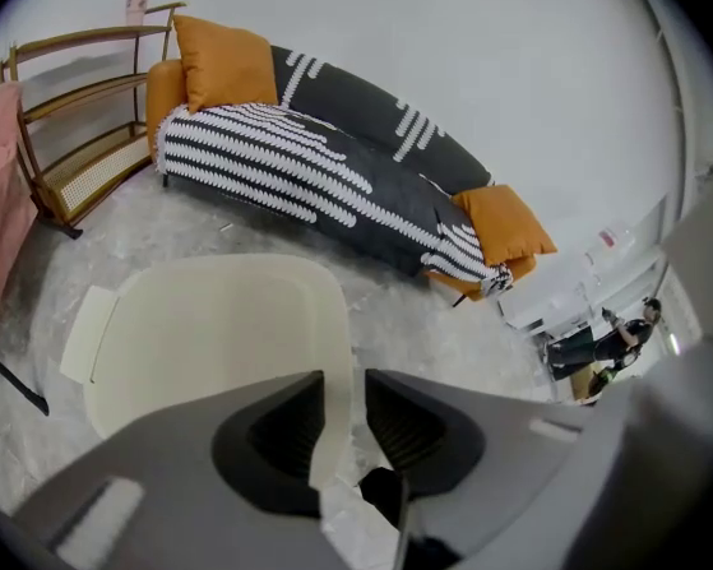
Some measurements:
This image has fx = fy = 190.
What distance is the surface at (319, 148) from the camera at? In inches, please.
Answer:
20.6 inches.
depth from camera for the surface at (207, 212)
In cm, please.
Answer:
63.0 centimeters.
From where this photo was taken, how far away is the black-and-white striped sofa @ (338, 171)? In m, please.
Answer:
0.526 meters.
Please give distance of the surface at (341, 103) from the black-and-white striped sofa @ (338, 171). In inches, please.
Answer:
22.6 inches.
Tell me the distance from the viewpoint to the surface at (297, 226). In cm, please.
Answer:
84.2 centimeters.
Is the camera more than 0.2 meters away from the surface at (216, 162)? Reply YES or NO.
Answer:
YES.
